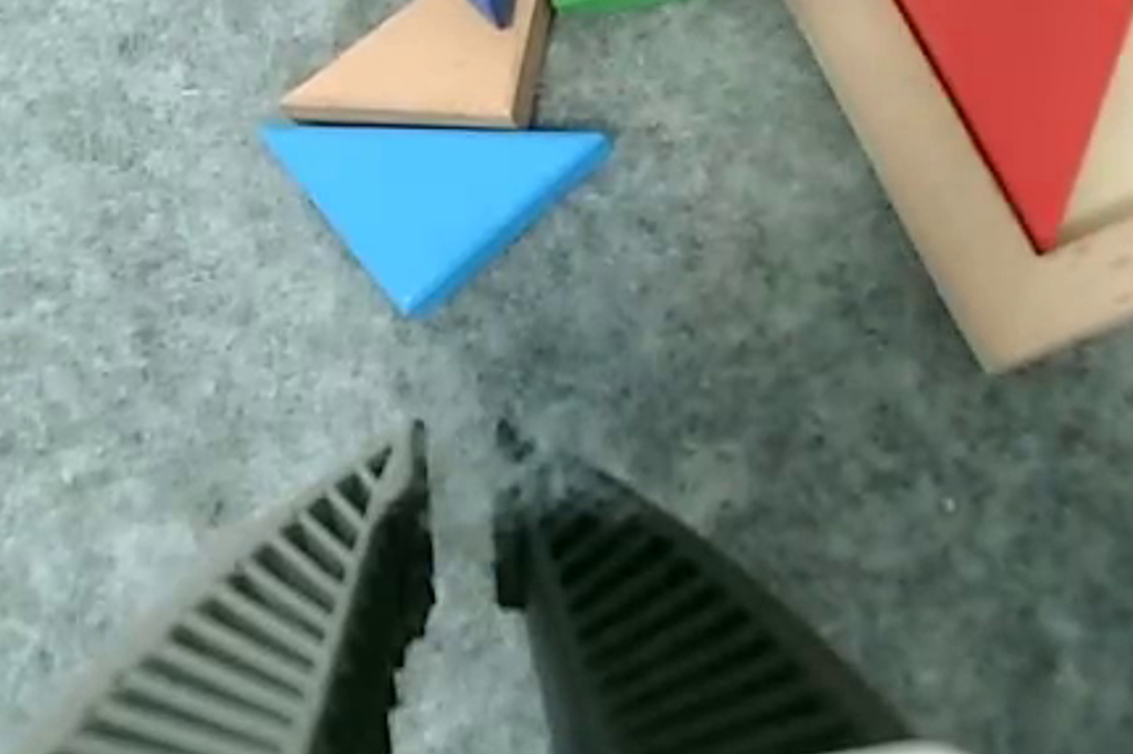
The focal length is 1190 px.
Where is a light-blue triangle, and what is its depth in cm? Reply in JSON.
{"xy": [425, 193], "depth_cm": 15.7}
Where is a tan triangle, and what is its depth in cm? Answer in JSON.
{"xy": [441, 69], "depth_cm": 16.1}
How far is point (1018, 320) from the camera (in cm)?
13.8
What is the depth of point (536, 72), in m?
0.16
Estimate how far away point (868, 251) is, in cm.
15.0
